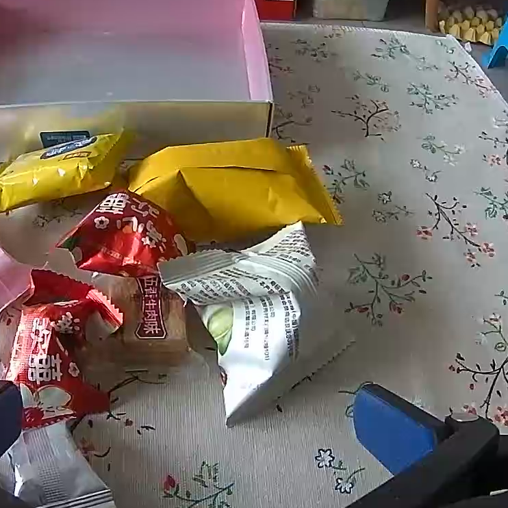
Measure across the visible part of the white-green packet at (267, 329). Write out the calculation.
Real size: about 6.4 cm
Edge pixels: (232, 252), (293, 386)
Apparent size = sqrt((293 - 232)^2 + (386 - 252)^2) = 147 px
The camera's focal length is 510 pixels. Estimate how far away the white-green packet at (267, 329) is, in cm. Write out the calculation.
Depth = focal length * real size / apparent size = 510 * 6.4 / 147 = 22.2 cm
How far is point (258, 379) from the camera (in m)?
0.203
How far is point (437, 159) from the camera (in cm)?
32.9
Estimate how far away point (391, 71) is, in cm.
40.1
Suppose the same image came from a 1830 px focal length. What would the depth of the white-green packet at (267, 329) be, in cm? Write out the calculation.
Depth = focal length * real size / apparent size = 1830 * 6.4 / 147 = 79.7 cm
